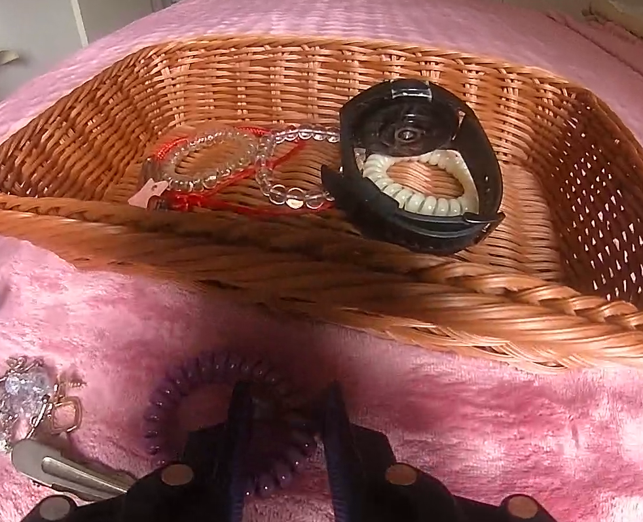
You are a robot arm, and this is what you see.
is pixel (325,486) closer than 0.2 metres to the camera
Reply YES or NO.
YES.

How long would a straight line from pixel (305,54) to pixel (380,31) be? Measure in metres. Round it. Tell me briefly.
I get 0.32 metres.

Quick one: depth of pixel (284,124)? Measure in metres. Round it. Tell me briefly.
Roughly 0.24 metres from the viewpoint.

Is pixel (305,54) or is pixel (406,135) the farther one from the camera? Tell me briefly.
I'd go with pixel (305,54).

Which is closer to where the photo was taken from, pixel (621,203) or pixel (380,31)? Tell me briefly.
Pixel (621,203) sits closer.

How far from the camera would you say pixel (368,448) is? Measure in metres. Round it. Tell me briefly.
The depth is 0.09 metres.

